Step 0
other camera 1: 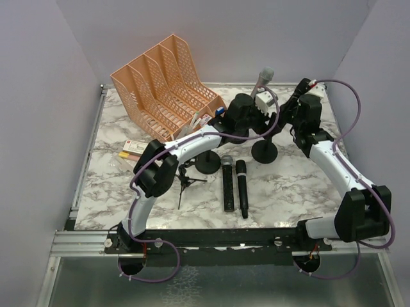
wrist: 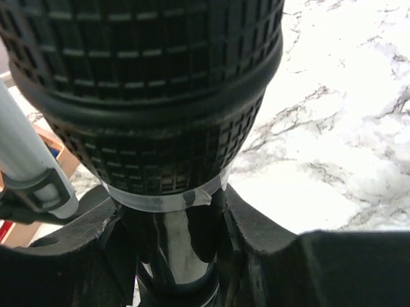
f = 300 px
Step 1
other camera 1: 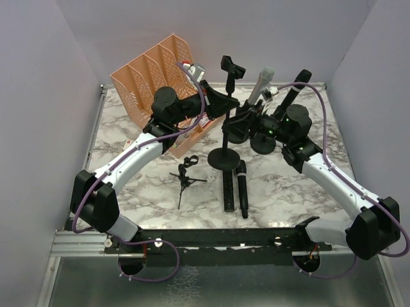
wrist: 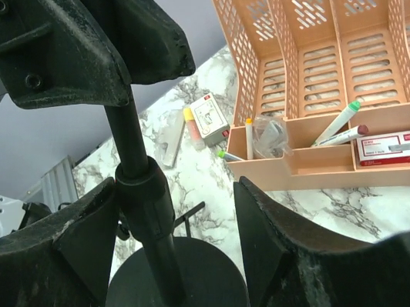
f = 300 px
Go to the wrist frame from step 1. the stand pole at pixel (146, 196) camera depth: 131 mm
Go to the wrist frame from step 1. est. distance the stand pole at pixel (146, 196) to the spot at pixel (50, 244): 62 mm
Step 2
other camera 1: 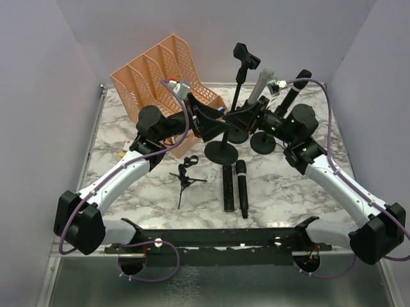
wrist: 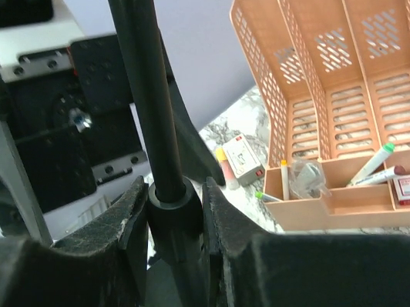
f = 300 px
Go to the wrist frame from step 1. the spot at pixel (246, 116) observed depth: 536 mm
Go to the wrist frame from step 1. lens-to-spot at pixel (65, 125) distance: 739 mm
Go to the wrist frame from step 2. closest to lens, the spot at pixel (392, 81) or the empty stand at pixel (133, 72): the empty stand at pixel (133, 72)
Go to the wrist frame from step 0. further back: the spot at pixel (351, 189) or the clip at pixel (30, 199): the spot at pixel (351, 189)
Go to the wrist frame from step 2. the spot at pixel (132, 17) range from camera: 71 mm
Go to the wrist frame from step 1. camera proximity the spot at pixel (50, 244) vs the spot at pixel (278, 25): the spot at pixel (50, 244)
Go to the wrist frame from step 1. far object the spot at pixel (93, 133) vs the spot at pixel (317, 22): the spot at pixel (93, 133)
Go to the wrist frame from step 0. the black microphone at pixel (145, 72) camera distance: 48 mm
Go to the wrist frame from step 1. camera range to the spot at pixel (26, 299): 60 mm
